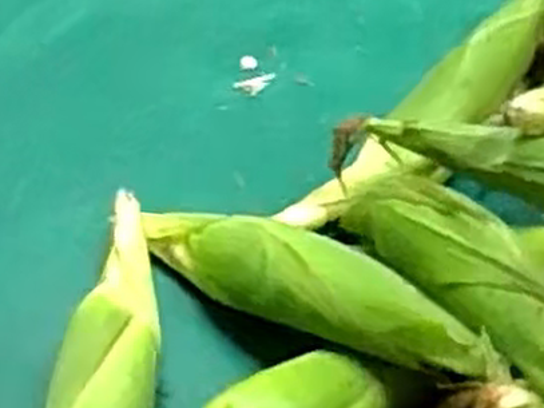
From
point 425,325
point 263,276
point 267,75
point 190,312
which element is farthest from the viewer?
point 267,75

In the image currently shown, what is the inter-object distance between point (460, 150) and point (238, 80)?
266 mm

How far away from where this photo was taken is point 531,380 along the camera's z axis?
54.4 cm

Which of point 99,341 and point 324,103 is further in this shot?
point 324,103

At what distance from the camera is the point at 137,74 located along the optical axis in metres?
0.90

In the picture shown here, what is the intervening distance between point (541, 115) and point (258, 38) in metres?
0.34

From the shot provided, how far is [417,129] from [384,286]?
5.25 inches

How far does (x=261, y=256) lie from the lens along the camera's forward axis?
671 millimetres

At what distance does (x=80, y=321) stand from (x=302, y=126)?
310mm

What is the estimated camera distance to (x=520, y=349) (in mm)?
554

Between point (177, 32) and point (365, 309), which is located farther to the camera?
point (177, 32)

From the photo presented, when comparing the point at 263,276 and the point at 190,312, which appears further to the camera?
the point at 190,312

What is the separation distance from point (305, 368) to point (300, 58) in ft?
1.26

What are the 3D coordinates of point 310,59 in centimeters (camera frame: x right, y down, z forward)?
(3.5, -13.1, 94.6)

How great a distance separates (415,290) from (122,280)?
0.20 m

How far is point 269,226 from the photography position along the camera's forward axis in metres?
0.70

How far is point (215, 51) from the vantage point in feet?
3.03

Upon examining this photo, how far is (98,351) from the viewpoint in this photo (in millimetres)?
624

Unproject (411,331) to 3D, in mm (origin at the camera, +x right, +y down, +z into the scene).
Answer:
(79, 72, 601)

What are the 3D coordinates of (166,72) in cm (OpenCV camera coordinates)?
(-9.3, -11.5, 90.4)

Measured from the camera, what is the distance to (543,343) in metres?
0.54

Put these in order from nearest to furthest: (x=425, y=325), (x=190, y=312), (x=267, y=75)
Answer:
(x=425, y=325) → (x=190, y=312) → (x=267, y=75)

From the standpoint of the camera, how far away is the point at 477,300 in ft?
1.90
